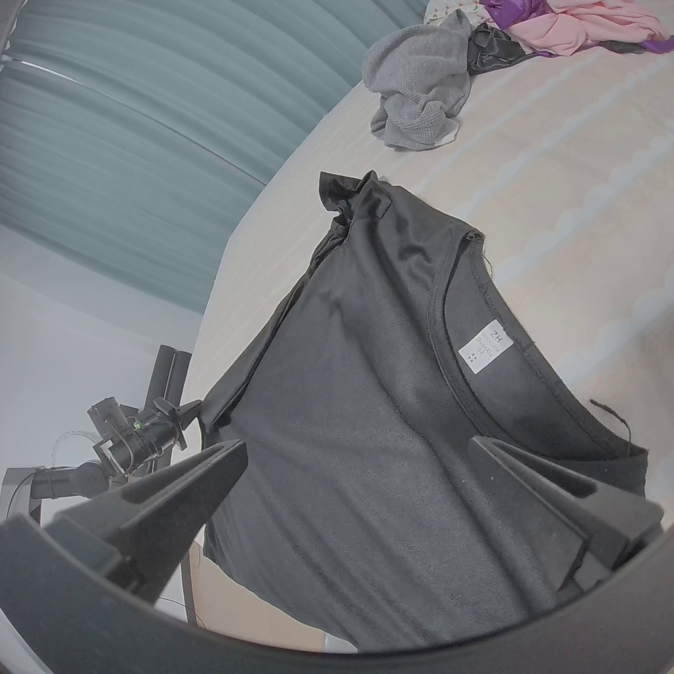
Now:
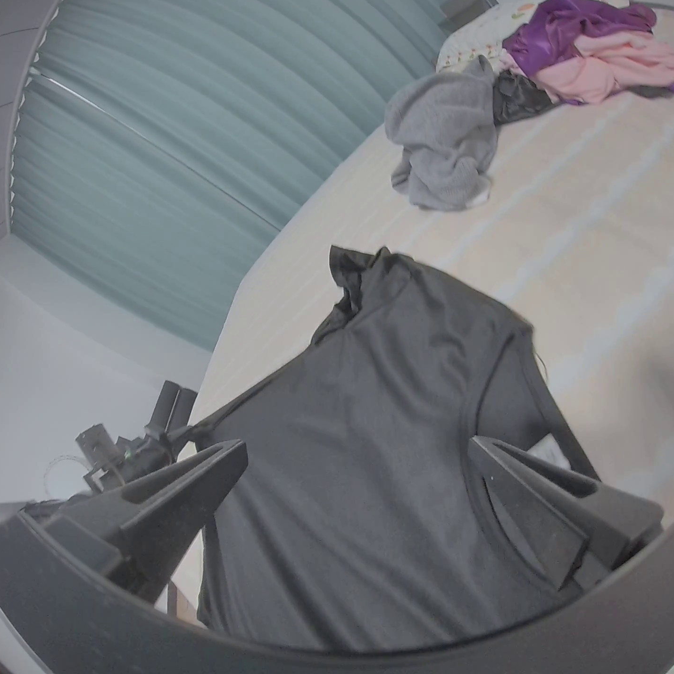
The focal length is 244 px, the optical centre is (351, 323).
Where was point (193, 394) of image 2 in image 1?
[188, 355]
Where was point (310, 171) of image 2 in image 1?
[294, 125]
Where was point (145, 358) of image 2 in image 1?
[138, 326]
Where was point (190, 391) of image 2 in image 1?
[185, 353]
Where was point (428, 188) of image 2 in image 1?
[400, 130]
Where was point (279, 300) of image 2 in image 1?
[268, 247]
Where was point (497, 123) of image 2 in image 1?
[471, 73]
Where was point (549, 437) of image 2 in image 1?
[495, 322]
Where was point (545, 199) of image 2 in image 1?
[504, 135]
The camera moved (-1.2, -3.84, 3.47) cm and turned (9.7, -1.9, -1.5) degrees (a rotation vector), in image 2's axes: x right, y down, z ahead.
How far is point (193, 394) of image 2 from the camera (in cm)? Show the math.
Match in image 1: (188, 355)
Lens distortion: too large to triangulate
Estimated depth ≈ 202.0 cm
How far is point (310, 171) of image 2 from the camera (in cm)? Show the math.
Match in image 1: (294, 125)
Lens distortion: too large to triangulate
Estimated depth ≈ 127.8 cm
